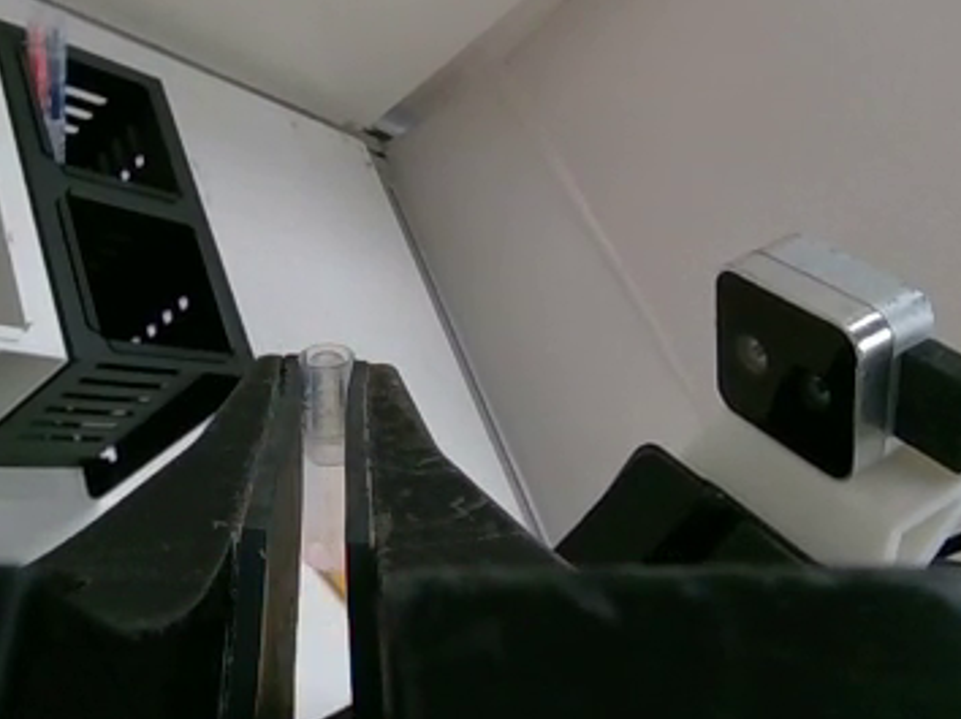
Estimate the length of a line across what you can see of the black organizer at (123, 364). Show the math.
True size: about 22.1 cm
Edges: (98, 495), (127, 73)
Apparent size = sqrt((127 - 98)^2 + (495 - 73)^2) = 423 px
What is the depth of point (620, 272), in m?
0.952
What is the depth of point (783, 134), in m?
0.875
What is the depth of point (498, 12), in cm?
99.4
